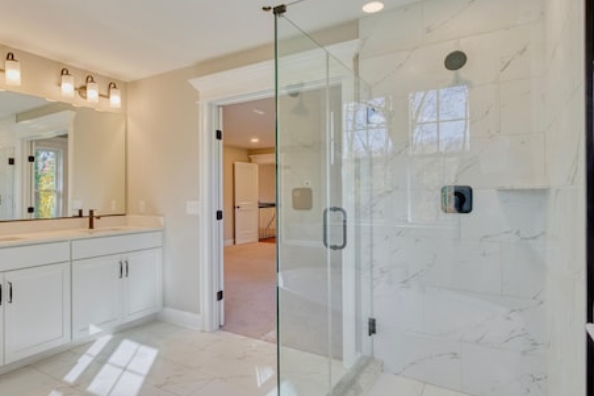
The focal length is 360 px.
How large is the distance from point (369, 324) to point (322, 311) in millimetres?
327

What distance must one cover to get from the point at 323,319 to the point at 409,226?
856 mm

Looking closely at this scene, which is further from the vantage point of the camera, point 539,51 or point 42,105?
point 42,105

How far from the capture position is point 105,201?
340 centimetres

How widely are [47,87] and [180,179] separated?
139cm

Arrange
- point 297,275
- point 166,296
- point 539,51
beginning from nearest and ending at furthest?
point 539,51 → point 297,275 → point 166,296

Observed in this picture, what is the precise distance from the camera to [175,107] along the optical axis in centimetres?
332

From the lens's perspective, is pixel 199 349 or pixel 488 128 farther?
pixel 199 349

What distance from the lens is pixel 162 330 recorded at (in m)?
3.13

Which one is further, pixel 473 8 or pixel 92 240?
pixel 92 240

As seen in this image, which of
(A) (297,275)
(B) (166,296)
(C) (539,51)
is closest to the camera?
(C) (539,51)

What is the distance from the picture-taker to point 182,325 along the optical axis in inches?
128

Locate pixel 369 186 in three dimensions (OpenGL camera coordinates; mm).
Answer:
(476, 82, -2492)

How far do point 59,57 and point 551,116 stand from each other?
3509 millimetres

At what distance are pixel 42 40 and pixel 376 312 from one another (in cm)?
319

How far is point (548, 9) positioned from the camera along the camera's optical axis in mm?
1887

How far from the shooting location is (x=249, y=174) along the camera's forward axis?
8417mm

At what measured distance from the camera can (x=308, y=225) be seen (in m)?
2.52

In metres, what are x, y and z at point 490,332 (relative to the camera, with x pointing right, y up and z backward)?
(1.10, -0.77, -2.22)

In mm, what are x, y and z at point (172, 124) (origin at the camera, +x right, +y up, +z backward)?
(-1226, 717, -3337)

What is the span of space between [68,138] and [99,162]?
1.21 ft

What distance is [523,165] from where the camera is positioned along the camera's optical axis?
213 cm

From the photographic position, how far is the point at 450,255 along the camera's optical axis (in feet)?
7.58
